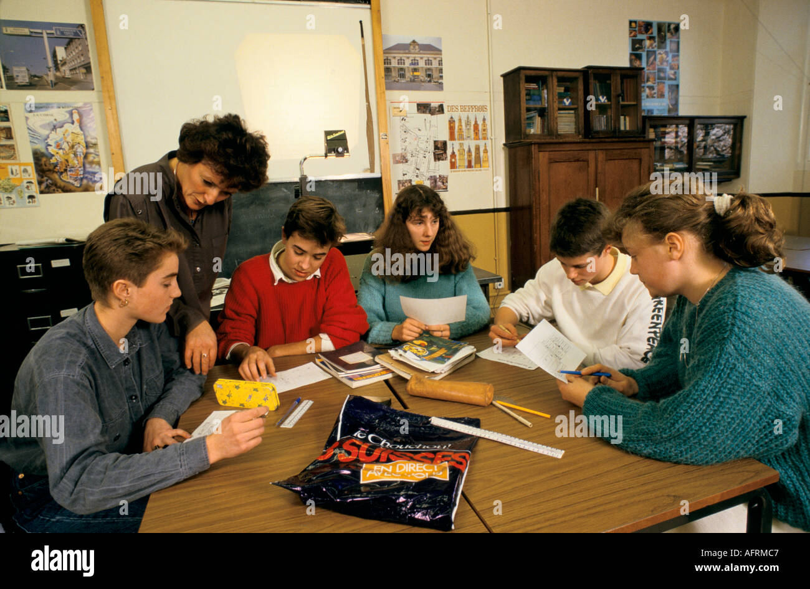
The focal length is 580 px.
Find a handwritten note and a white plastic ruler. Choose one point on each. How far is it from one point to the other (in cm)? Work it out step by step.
Handwritten note: at (551, 350), depth ≈ 151.0 cm
White plastic ruler: at (498, 437), depth ≈ 124.5 cm
Gap in the image plane ≈ 24.0 cm
Depth gap = 151.0 - 124.5 = 26.5 cm
Total distance = √(gap in the image plane² + depth gap²) = √(24.0² + 26.5²) = 35.8 cm
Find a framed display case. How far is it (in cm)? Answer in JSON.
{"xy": [696, 144], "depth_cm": 479.4}
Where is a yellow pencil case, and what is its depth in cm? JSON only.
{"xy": [246, 394], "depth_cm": 146.2}
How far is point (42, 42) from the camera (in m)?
3.095
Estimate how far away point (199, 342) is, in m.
1.624
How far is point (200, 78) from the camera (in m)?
3.345
